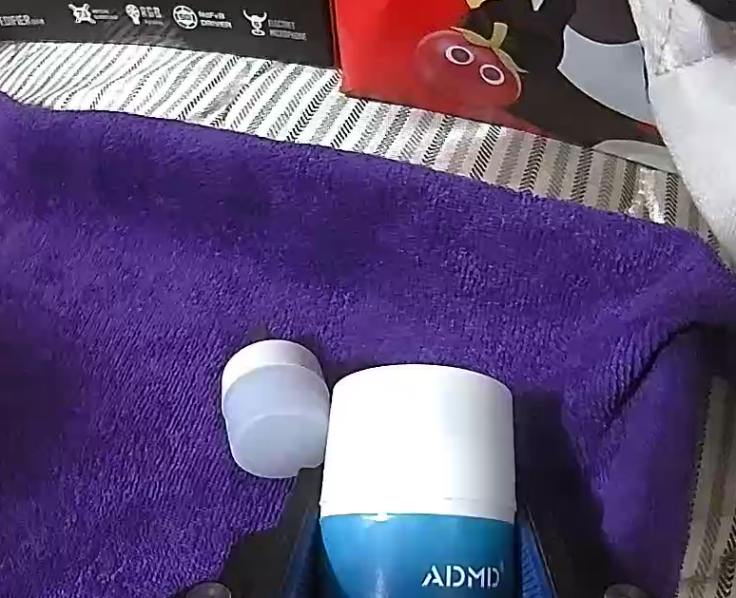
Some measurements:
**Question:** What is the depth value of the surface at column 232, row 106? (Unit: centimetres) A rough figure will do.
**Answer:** Depth: 21 cm.

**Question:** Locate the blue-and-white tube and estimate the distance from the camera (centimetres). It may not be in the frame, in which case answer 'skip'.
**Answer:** column 416, row 577, 8 cm

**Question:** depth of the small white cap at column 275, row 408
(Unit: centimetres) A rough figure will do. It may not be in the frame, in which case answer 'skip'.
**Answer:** About 11 cm.

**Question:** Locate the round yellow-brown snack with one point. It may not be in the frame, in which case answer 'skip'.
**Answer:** skip

